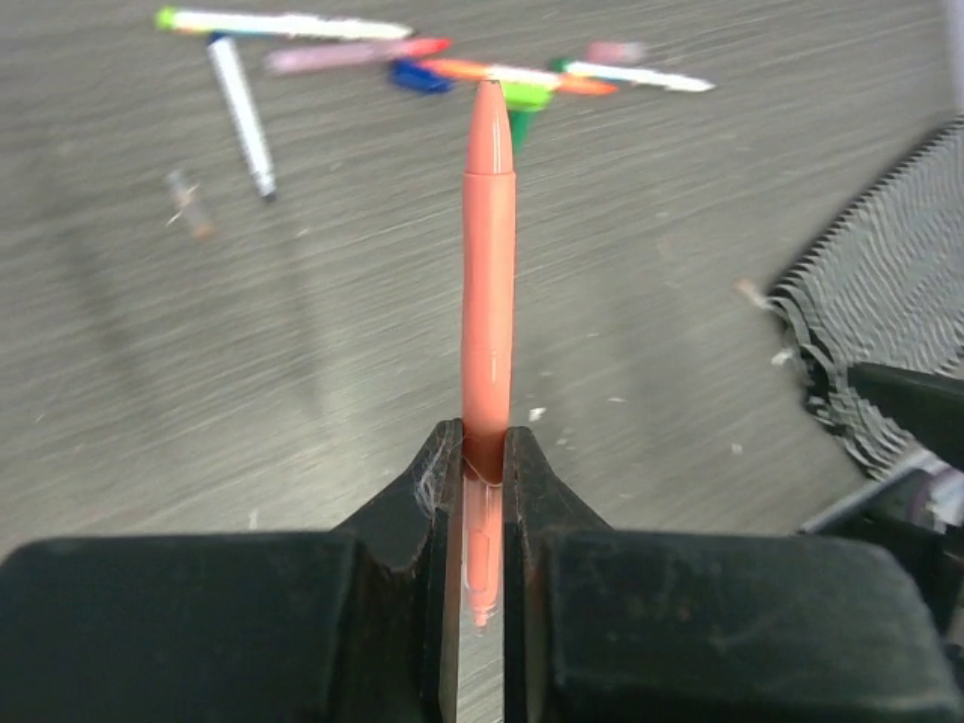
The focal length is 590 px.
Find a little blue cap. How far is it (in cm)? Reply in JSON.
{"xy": [407, 74], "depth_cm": 33.5}
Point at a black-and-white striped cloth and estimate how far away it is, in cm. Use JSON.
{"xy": [875, 292], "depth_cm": 50.5}
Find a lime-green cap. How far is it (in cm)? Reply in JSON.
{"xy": [523, 97], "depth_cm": 36.6}
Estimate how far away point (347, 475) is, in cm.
34.9
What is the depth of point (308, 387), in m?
0.34
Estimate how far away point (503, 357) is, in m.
0.13
